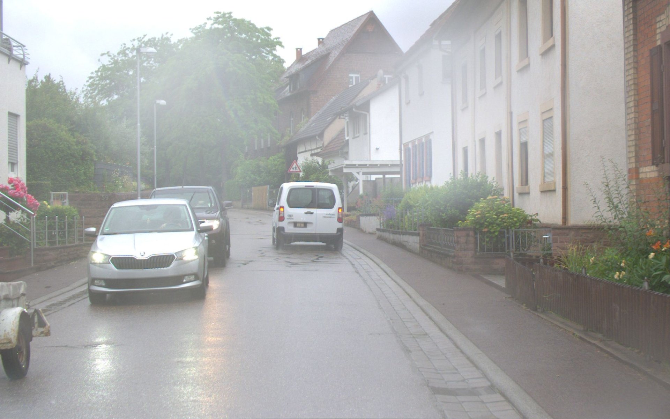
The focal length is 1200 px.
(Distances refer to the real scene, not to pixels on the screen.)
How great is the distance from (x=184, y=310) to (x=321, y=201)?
15.3 meters

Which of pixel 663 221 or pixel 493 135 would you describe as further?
pixel 493 135

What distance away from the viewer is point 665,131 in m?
15.7

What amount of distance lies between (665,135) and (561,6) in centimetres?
827

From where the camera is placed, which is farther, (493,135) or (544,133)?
(493,135)

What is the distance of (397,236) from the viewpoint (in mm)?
34479

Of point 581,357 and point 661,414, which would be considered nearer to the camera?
point 661,414

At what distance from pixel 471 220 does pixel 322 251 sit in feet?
19.2

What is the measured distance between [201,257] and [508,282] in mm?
5514

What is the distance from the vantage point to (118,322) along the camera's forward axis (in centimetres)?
1434

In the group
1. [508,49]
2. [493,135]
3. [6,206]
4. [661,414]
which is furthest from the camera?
[493,135]

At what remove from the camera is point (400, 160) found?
5247 centimetres

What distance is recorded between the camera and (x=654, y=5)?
53.9ft

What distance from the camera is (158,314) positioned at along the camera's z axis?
16.6 metres

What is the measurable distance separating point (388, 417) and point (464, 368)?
2486 mm

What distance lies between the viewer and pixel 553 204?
2337 centimetres

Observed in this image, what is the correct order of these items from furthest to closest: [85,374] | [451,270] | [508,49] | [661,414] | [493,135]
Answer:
[493,135]
[508,49]
[451,270]
[85,374]
[661,414]

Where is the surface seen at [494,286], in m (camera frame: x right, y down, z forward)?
(2.56, 1.28, 18.94)

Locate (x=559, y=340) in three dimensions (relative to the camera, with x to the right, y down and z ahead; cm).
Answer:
(226, 134, 1193)

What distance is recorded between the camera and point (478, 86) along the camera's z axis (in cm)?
3470

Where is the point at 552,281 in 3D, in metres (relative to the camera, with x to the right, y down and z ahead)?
(2.55, 0.88, 13.85)

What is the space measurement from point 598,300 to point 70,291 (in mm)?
10346

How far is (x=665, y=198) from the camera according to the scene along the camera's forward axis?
16006mm
